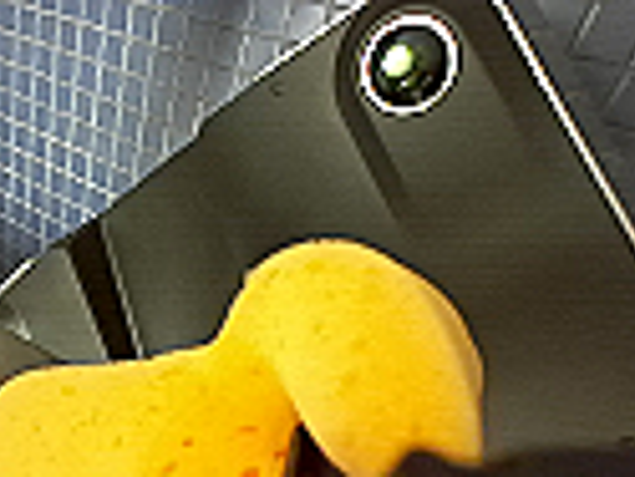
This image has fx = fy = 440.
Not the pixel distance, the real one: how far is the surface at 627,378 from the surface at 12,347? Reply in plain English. The surface at 627,378 and the surface at 12,347 are 31 centimetres apart.
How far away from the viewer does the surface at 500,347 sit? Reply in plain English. The estimated depth of the surface at 500,347 from the camera is 26 centimetres.
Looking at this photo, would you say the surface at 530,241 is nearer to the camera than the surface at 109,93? yes
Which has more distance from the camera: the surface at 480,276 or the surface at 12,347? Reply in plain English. Between the surface at 12,347 and the surface at 480,276, the more distant from the lens is the surface at 480,276.
